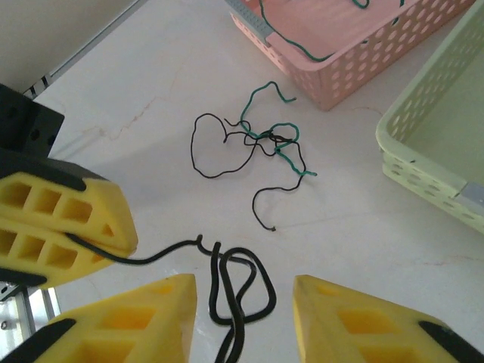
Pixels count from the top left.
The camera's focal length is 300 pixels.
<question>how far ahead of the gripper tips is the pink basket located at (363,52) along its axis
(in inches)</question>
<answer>The pink basket located at (363,52): 8.2 in.</answer>
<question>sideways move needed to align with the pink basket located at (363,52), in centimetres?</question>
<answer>Looks like 10.2 cm to the right.</answer>
